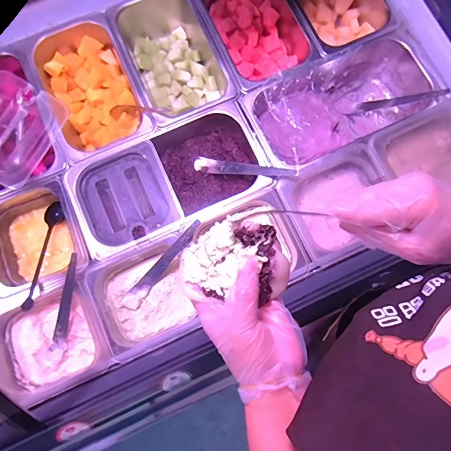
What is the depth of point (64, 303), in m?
0.57
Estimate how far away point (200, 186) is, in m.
0.61
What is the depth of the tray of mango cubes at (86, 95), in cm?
66.2
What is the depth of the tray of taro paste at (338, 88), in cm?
67.0
